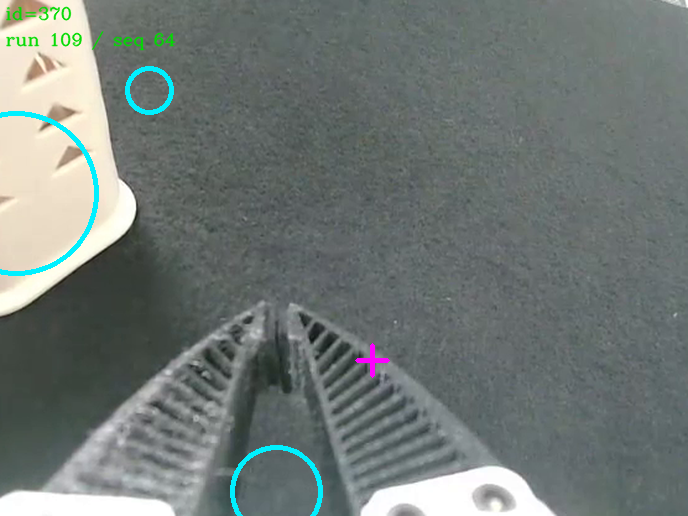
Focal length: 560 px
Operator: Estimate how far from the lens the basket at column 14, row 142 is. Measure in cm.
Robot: 15.1
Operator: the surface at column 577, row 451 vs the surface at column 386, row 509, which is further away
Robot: surface at column 577, row 451
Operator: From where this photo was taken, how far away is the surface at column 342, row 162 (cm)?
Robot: 25.0
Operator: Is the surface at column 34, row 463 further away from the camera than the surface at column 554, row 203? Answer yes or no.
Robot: No
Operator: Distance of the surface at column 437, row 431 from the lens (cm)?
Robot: 9.5
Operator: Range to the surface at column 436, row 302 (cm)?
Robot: 21.7
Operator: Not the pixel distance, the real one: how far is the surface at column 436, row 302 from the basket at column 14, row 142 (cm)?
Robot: 15.0
